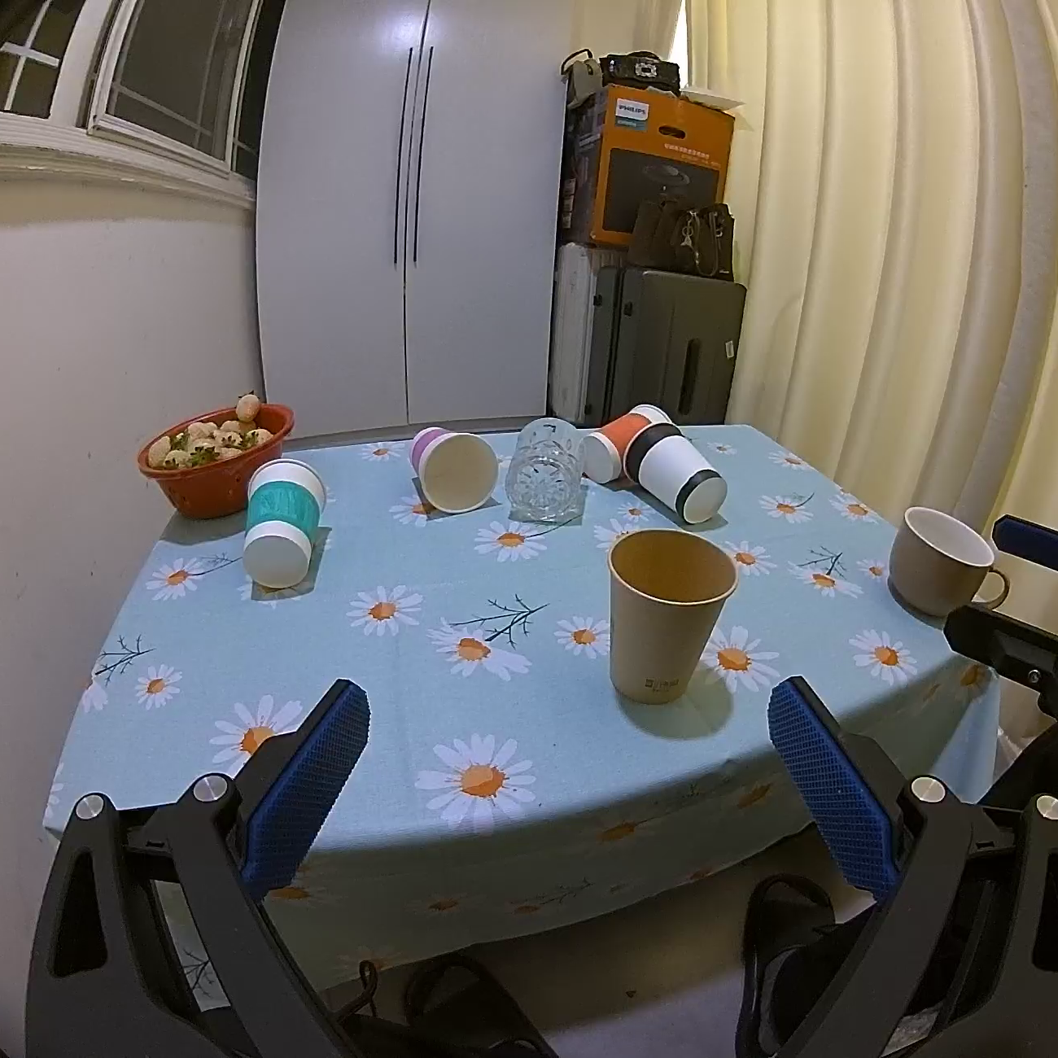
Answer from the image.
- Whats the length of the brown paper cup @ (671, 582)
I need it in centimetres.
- 10.1 centimetres.
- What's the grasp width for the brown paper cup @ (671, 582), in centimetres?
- 5.7 centimetres.
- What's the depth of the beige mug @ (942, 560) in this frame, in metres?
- 0.335 metres.
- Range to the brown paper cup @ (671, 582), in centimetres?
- 29.9 centimetres.
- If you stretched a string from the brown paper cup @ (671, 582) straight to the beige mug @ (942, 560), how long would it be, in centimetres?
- 25.0 centimetres.
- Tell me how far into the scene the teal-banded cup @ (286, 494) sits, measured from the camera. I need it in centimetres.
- 35.2 centimetres.
